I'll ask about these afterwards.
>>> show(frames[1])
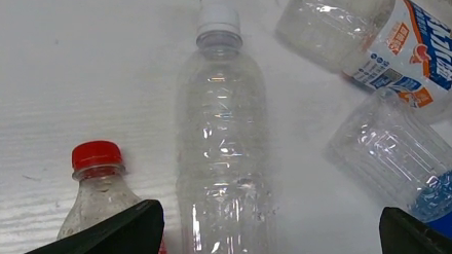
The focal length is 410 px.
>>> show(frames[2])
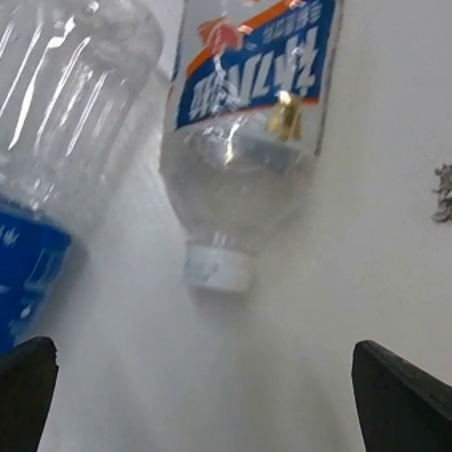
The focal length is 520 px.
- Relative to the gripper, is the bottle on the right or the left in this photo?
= left
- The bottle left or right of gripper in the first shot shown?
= right
